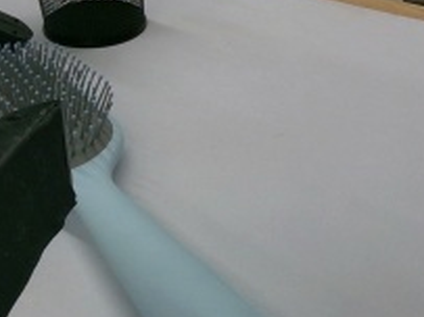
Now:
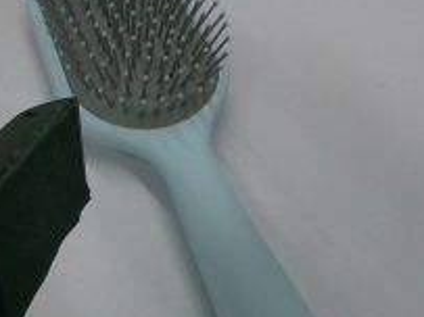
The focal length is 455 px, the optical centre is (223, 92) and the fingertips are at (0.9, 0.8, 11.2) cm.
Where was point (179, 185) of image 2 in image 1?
[97, 220]
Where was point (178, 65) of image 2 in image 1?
[75, 128]
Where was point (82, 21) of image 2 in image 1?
out of view
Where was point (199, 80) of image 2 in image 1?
[95, 132]
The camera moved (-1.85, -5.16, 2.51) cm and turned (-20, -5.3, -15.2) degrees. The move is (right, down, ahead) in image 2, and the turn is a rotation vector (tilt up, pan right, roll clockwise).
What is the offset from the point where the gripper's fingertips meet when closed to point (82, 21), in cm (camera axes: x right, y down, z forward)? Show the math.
Match in image 1: out of view, so can't triangulate
Depth by eye ≈ 18.7 cm
Right of the camera = (x − centre x) × depth / focal length = (82 − 223) × 18.7 / 455 = -5.8 cm
Down from the camera = (y − centre y) × depth / focal length = (21 − 92) × 18.7 / 455 = -2.9 cm
Offset = (right, down, depth) − fingertips = (-5.8, -2.9, 18.7) − (0.9, 0.8, 11.2) = (-6.7, -3.7, 7.5) cm
Between the fingers? no
